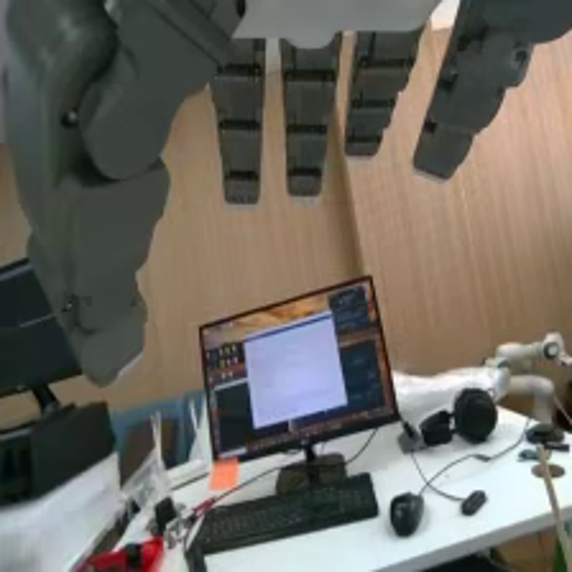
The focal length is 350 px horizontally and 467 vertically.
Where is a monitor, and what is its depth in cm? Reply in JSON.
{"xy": [297, 371], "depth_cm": 99.8}
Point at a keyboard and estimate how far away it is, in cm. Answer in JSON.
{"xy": [287, 514], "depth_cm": 80.6}
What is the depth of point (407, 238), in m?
2.471
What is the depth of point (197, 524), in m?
0.901
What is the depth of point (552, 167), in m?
2.648
